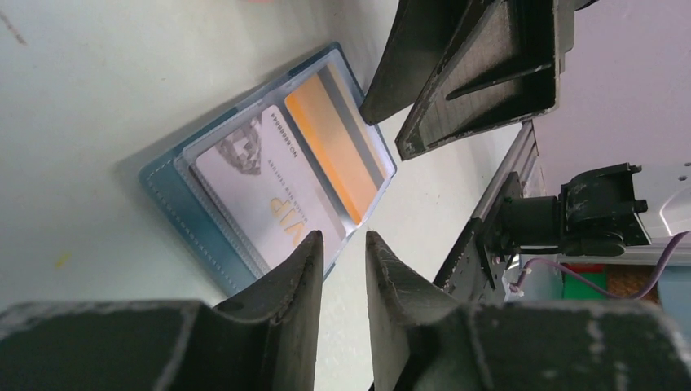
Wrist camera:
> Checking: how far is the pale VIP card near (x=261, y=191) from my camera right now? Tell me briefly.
Looks like 0.164 metres.
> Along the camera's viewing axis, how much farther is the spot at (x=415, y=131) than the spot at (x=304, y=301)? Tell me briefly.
Roughly 0.096 metres farther from the camera.
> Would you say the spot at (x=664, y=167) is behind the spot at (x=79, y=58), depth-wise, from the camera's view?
yes
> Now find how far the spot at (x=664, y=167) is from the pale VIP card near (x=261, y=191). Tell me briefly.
About 0.405 metres.
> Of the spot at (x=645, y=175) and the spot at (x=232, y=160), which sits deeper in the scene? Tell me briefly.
Probably the spot at (x=645, y=175).
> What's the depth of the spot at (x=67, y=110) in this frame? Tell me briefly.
0.119 metres from the camera.
